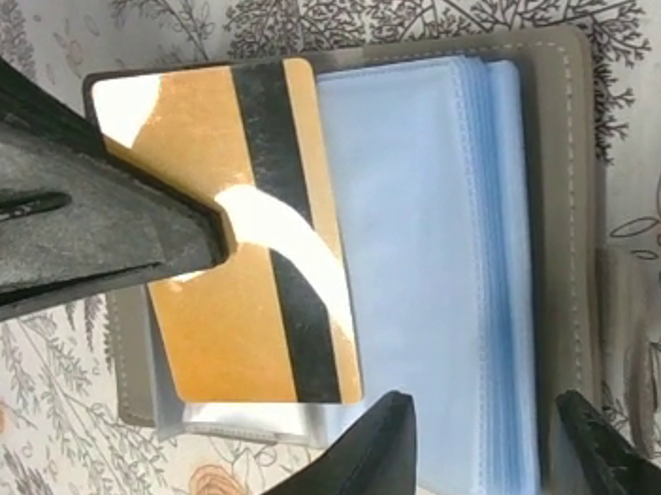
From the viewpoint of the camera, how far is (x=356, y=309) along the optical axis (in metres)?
0.19

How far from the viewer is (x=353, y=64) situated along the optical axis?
196 mm

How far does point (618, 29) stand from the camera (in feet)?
0.48

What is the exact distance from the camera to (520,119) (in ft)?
0.50

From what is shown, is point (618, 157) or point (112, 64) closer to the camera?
point (618, 157)

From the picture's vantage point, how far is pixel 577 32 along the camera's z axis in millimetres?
150

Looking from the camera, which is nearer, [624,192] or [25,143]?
[624,192]

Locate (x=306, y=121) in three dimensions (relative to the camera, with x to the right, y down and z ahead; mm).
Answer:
(-4, -28, 189)

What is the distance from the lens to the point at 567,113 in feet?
0.50

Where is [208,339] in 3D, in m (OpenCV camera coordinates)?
(-0.030, 0.024, 0.217)

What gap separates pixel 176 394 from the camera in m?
0.23

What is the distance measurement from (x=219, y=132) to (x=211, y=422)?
8.5cm

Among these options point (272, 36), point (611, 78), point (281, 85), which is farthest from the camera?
point (272, 36)

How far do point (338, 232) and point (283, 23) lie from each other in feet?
0.19

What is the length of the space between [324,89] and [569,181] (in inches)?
2.35

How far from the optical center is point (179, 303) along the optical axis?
0.22 metres

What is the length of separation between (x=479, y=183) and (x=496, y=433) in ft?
0.17

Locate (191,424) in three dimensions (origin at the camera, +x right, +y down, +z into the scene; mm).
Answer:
(-39, 52, 244)

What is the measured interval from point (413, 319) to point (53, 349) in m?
0.21

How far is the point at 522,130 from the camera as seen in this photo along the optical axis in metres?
0.15

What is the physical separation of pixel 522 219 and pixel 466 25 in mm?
44

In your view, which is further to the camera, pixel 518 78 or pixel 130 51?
pixel 130 51

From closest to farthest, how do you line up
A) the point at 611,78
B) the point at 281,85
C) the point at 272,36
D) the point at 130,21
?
the point at 611,78
the point at 281,85
the point at 272,36
the point at 130,21
